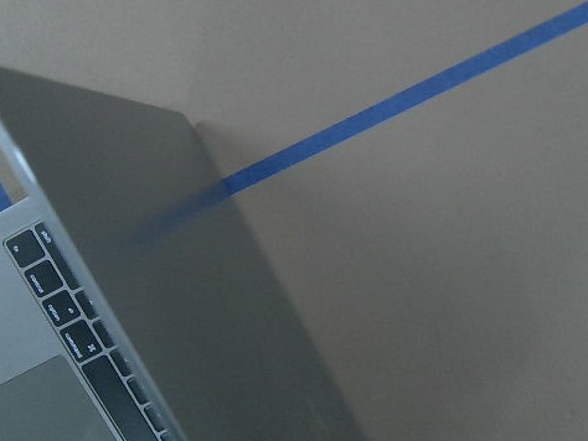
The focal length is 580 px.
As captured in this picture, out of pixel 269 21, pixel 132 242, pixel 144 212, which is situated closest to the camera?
pixel 132 242

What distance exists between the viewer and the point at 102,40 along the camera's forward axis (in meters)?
0.313

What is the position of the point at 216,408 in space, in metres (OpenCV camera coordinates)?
(-0.020, 0.048, 0.146)

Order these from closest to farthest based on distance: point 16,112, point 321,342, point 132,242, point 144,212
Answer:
point 16,112, point 132,242, point 144,212, point 321,342

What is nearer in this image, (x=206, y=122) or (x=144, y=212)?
(x=144, y=212)

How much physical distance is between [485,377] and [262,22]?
237 millimetres

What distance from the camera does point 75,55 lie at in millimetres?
314

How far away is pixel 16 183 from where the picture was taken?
0.327 m

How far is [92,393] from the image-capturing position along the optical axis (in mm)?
333

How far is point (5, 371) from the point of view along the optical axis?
33.4 cm

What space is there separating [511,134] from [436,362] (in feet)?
0.445

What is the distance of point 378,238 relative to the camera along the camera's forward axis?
1.068 feet

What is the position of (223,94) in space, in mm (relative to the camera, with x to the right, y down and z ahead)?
(-38, -69, 316)

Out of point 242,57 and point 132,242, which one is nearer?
point 132,242

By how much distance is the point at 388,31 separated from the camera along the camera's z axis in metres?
0.309

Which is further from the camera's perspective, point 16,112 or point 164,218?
point 164,218

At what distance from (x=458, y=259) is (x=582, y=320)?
3.16 inches

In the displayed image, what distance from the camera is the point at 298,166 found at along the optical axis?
32.1cm

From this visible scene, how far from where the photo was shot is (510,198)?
0.320 m

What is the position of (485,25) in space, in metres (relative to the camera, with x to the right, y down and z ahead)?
(0.100, -0.102, 0.308)

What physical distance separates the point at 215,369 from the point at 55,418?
0.228 m

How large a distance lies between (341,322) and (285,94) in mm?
133

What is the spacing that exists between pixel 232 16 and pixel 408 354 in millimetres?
214
